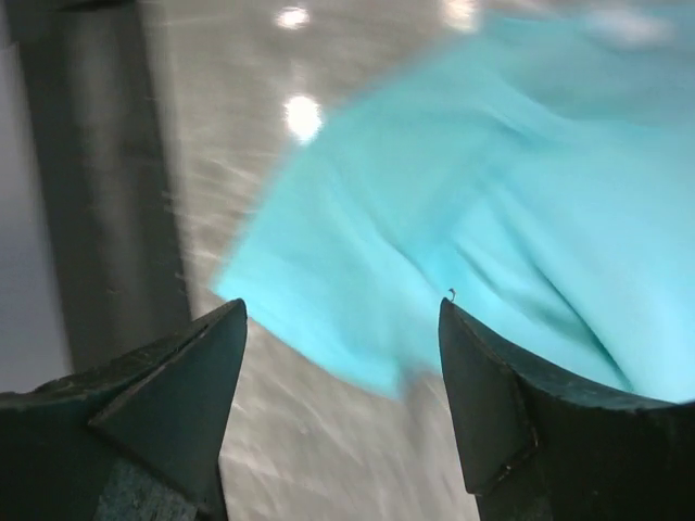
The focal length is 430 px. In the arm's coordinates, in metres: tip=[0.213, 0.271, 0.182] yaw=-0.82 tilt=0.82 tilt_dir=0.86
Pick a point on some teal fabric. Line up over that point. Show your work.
Teal fabric: pixel (515, 174)
Going straight down, the gripper lands at: (378, 269)
Offset right in the image ≈ 0.096 m
Offset up in the image ≈ 0.068 m
Image right, in the arm's axes = (cos(yaw), sin(yaw)) = (cos(-0.82), sin(-0.82)) = (0.682, -0.731)
Image up, in the arm's axes = (-sin(yaw), cos(yaw)) = (0.731, 0.682)
Move = offset right × image right + offset up × image up = 0.096 × (0.682, -0.731) + 0.068 × (0.731, 0.682) = (0.115, -0.024) m
New position = tip + move = (0.213, 0.271) + (0.115, -0.024) = (0.328, 0.247) m
Length of the move = √(0.115² + (-0.024)²) = 0.117 m
Lined up to begin with (within 0.02 m)? 0.117 ≥ 0.02, so no
